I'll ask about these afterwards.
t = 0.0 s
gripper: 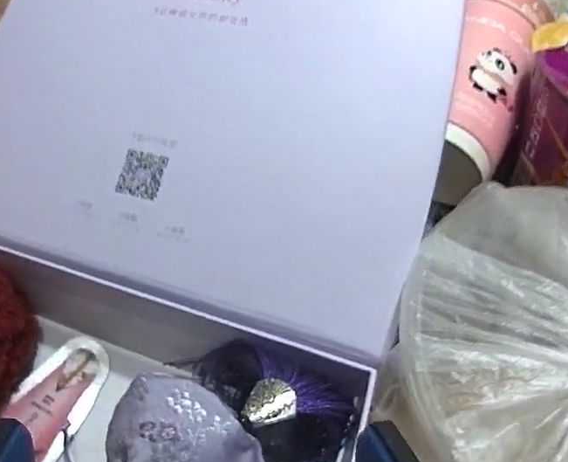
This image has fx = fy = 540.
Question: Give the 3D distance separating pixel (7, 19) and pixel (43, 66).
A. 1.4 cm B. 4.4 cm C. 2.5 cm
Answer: B. 4.4 cm

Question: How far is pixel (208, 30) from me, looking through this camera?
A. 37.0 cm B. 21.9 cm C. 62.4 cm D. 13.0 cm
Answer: B. 21.9 cm

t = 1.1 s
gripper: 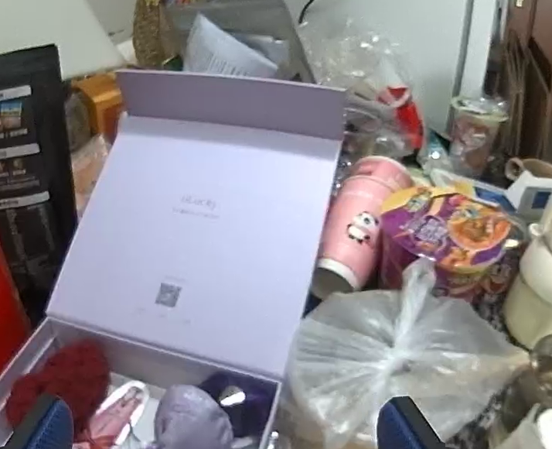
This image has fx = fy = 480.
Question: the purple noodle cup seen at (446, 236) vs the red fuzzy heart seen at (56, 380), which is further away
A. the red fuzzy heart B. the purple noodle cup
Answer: B. the purple noodle cup

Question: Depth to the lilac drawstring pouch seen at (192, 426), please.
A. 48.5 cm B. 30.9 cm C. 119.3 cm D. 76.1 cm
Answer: B. 30.9 cm

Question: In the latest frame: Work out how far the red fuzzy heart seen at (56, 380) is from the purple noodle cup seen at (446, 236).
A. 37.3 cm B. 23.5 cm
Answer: A. 37.3 cm

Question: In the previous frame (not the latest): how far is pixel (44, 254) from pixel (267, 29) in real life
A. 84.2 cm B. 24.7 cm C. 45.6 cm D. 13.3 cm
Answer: D. 13.3 cm

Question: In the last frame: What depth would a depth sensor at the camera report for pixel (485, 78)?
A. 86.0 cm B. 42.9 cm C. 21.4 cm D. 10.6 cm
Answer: A. 86.0 cm

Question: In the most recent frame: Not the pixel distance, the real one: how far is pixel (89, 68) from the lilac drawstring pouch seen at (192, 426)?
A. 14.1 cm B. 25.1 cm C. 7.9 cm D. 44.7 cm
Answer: D. 44.7 cm

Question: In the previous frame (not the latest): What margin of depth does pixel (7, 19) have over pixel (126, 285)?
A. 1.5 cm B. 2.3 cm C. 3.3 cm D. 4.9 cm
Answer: C. 3.3 cm

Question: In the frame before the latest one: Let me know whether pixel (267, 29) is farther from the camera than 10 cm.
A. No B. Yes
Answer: B. Yes

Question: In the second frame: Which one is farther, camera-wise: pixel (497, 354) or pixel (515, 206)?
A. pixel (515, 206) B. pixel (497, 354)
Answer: A. pixel (515, 206)

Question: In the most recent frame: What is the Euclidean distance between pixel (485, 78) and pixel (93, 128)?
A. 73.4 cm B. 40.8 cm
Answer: A. 73.4 cm

